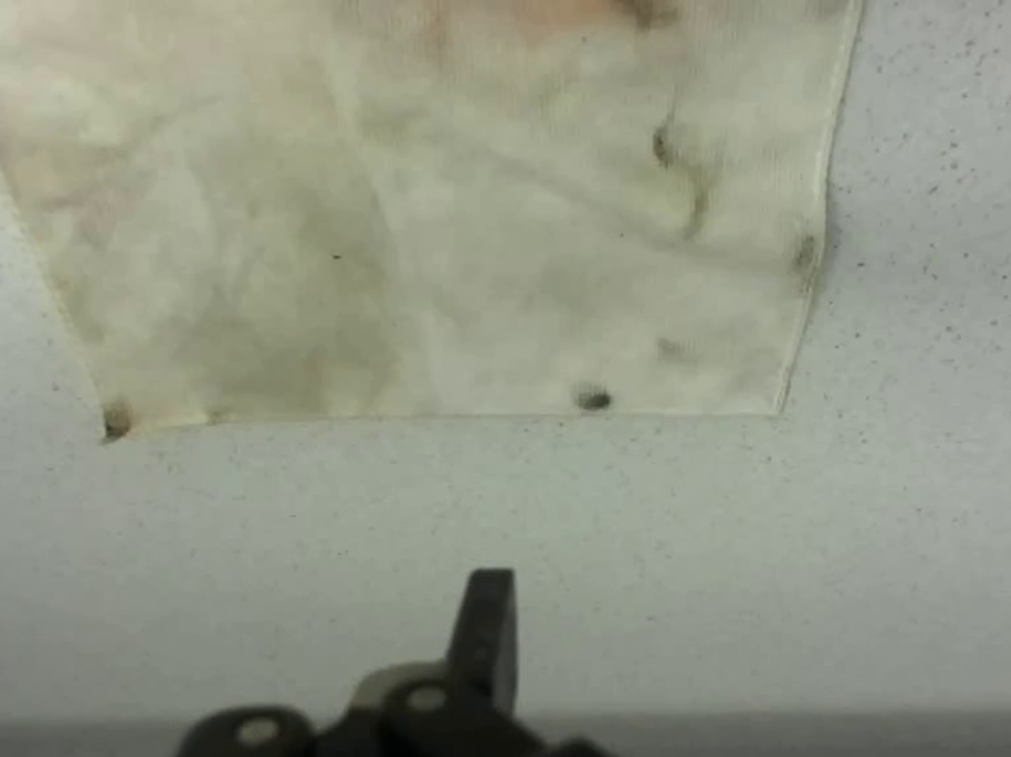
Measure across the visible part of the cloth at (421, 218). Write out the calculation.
Real size ≈ 29.8 cm
Edges: (20, 218), (824, 218)
Apparent size = 824 − 20 = 804 px
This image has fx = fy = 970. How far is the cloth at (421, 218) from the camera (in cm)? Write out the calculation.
Distance from the camera = focal length × real size ÷ apparent size = 970 × 29.8 ÷ 804 = 36.0 cm
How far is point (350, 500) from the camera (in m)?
0.475
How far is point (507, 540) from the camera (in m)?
0.495
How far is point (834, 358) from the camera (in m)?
0.404
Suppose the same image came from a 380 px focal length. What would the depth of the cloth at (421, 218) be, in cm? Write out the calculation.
Distance from the camera = focal length × real size ÷ apparent size = 380 × 29.8 ÷ 804 = 14.1 cm
